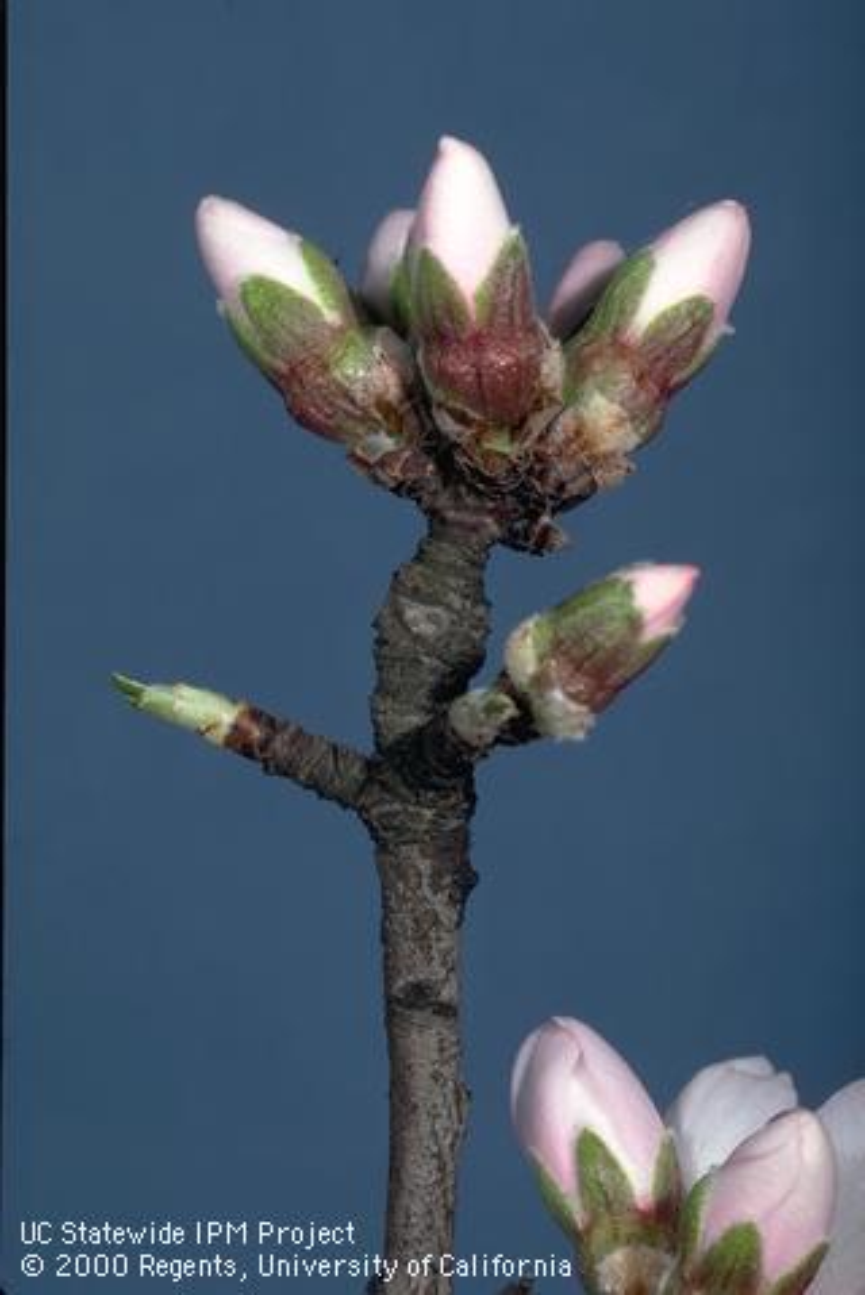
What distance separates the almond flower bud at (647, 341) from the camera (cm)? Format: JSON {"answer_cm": 16.1}
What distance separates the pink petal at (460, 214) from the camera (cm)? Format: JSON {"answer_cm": 15.6}
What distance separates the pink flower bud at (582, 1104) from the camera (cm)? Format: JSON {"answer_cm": 15.7}
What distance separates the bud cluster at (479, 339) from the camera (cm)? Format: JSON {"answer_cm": 15.5}
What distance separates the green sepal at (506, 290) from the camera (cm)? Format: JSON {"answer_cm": 15.6}
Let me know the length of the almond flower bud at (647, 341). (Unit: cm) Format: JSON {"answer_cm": 1.6}
